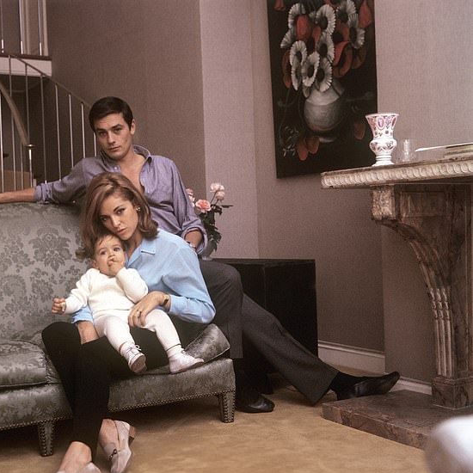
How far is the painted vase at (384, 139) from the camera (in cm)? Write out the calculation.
Edge pixels: (381, 112), (381, 166)
Actual span ≈ 20.2 cm
Span in pixels = 166 - 112 = 54 px
Focal length ≈ 710 px
Depth = focal length × actual span / span in pixels = 710 × 20.2 / 54 = 265.6 cm
